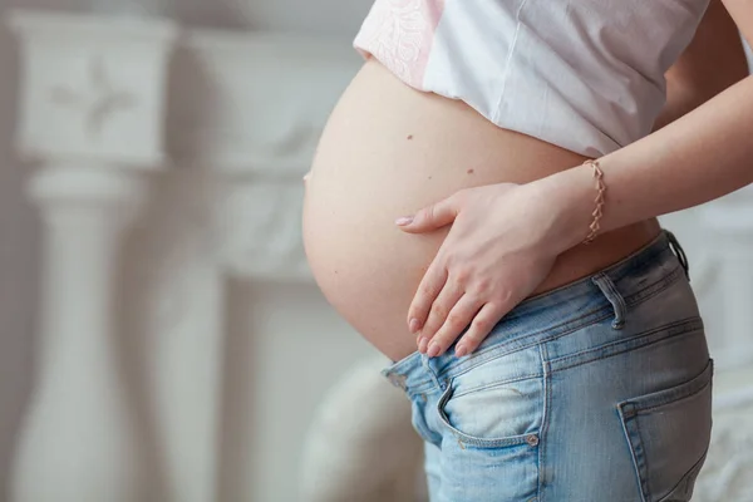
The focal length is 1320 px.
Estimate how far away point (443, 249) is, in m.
1.055
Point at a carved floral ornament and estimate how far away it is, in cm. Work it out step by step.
Pixel: (94, 98)
Endpoints: (50, 96), (136, 99)
Size in the image = sqrt((136 - 50)^2 + (99 - 96)^2) = 86 px
True size: about 14.0 cm
Distance from the camera = focal length * true size / size in the image = 1320 * 14.0 / 86 = 214.9 cm
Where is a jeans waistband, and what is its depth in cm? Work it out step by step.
Pixel: (557, 313)
Endpoints: (394, 383), (683, 255)
Size in the image = sqrt((683 - 394)^2 + (383 - 255)^2) = 316 px
True size: about 25.3 cm
Distance from the camera = focal length * true size / size in the image = 1320 * 25.3 / 316 = 105.7 cm
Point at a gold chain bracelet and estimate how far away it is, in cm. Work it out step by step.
Pixel: (598, 200)
Endpoints: (590, 242), (598, 161)
Size in the image = sqrt((598 - 590)^2 + (242 - 161)^2) = 81 px
True size: about 6.4 cm
Distance from the camera = focal length * true size / size in the image = 1320 * 6.4 / 81 = 104.3 cm
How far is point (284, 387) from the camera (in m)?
2.318
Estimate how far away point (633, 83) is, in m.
1.077
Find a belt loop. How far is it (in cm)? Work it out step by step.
Pixel: (611, 298)
Endpoints: (600, 274), (624, 324)
Size in the image = sqrt((624 - 600)^2 + (324 - 274)^2) = 55 px
True size: about 4.4 cm
Distance from the camera = focal length * true size / size in the image = 1320 * 4.4 / 55 = 105.6 cm
